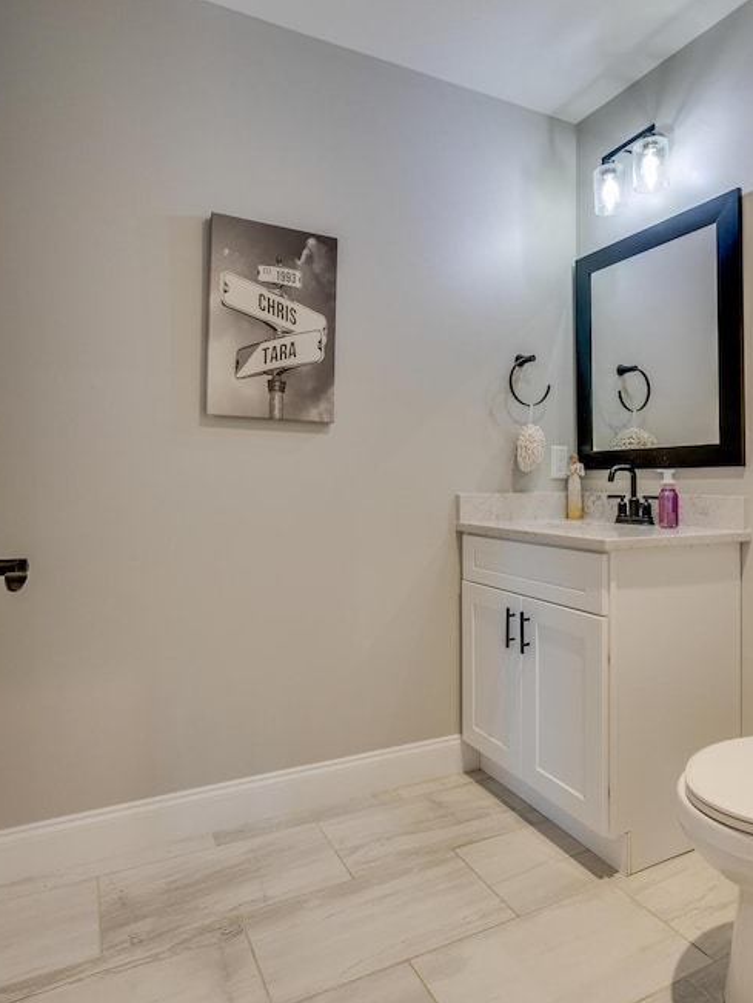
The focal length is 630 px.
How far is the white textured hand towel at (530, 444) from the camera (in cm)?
239.3
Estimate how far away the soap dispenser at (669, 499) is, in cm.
204.5
